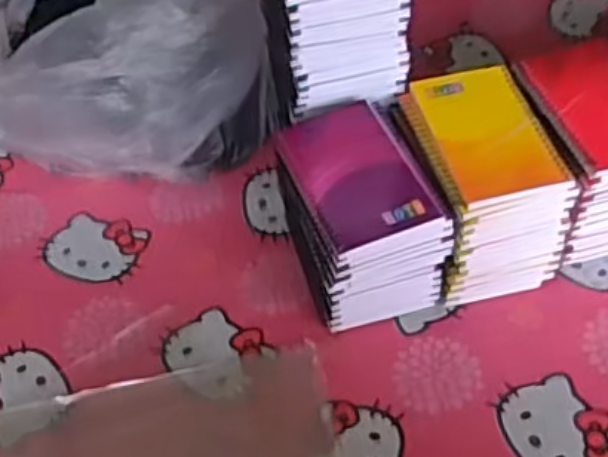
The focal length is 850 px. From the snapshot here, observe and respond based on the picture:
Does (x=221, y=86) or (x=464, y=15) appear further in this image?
(x=464, y=15)

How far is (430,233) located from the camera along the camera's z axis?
1.996ft

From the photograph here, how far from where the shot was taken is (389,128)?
66.3 centimetres

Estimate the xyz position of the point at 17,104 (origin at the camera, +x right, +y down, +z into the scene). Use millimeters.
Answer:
(-245, -105, 714)

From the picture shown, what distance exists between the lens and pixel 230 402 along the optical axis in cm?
64.2

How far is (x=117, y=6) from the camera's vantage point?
2.235 feet

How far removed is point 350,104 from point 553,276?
216 mm

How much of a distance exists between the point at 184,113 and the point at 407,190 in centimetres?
22.9

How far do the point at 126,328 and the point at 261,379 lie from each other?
0.123 metres

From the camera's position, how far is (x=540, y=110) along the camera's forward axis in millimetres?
671

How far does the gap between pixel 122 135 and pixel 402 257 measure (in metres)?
0.275

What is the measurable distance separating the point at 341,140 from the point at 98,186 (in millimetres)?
259

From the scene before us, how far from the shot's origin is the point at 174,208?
2.514ft

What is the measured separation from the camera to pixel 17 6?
899 millimetres

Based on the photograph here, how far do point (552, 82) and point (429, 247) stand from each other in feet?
0.605

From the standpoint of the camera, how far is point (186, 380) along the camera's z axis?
0.655m

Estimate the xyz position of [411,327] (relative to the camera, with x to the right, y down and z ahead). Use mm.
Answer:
(85, 78, 675)

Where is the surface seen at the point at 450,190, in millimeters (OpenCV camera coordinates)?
(105, -27, 616)

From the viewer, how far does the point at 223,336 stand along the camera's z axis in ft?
2.225
